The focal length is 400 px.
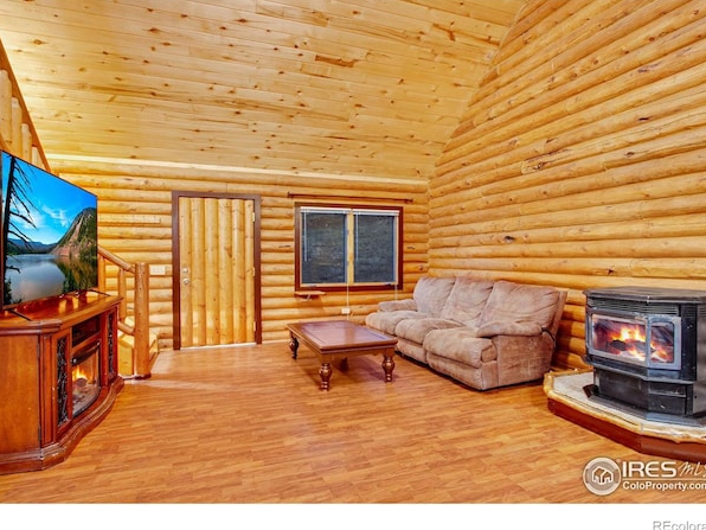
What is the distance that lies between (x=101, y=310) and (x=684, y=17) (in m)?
4.98

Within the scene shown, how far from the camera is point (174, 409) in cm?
333

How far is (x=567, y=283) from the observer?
4.19 meters

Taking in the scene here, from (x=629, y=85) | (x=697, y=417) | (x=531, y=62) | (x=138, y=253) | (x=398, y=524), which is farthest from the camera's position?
(x=138, y=253)

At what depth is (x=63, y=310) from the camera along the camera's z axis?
2.84 metres

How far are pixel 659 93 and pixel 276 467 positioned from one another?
3979 mm

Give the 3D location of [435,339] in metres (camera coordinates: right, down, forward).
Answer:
(0.86, 0.78, 4.24)

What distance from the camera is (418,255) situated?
268 inches

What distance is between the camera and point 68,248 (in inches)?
122

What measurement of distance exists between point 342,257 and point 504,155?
9.04 ft

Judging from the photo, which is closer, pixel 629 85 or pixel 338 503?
pixel 338 503

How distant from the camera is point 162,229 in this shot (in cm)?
541

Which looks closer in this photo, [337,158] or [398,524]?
[398,524]

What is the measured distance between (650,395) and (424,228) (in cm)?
446

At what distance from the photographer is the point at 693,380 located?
8.33 ft

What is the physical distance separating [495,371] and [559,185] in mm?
2060

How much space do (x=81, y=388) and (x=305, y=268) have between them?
3.50 metres

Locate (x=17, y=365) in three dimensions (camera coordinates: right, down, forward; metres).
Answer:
(-2.00, 0.60, 2.39)

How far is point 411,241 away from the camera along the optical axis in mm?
6751

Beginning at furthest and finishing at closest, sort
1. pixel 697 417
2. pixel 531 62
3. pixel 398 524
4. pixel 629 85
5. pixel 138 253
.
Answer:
pixel 138 253, pixel 531 62, pixel 629 85, pixel 697 417, pixel 398 524

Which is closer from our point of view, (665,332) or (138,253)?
(665,332)

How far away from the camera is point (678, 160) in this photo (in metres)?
3.17

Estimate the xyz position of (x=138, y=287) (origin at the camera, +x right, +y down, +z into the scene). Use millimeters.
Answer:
(-2211, 231, 4133)
